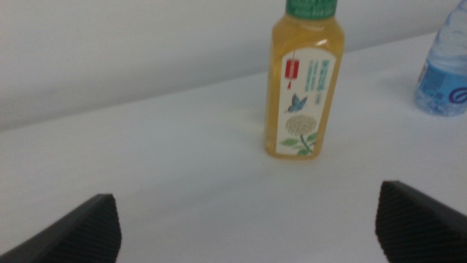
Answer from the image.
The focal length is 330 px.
Operator: Is the juice bottle @ column 303, row 87 sitting left or right of the fingertips?
Robot: Right
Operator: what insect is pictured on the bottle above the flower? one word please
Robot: butterfly
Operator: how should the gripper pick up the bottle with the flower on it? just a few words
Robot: grip gently around the middle, keep upright
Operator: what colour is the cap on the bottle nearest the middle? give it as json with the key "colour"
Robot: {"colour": "green"}
Operator: How much further along its pointing direction must the tool tip go to reach the level of the juice bottle @ column 303, row 87?
Robot: Approx. 7.1 inches
